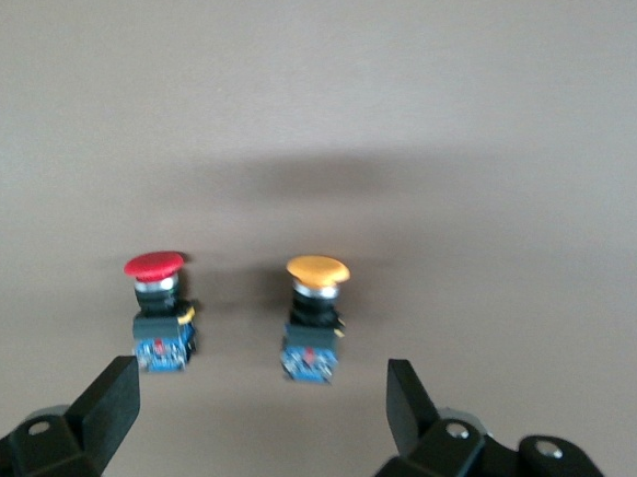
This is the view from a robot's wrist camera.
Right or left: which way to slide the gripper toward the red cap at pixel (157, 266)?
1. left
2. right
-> 1
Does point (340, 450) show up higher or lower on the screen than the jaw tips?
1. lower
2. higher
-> 1
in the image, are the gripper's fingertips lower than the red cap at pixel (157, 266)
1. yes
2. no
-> 1
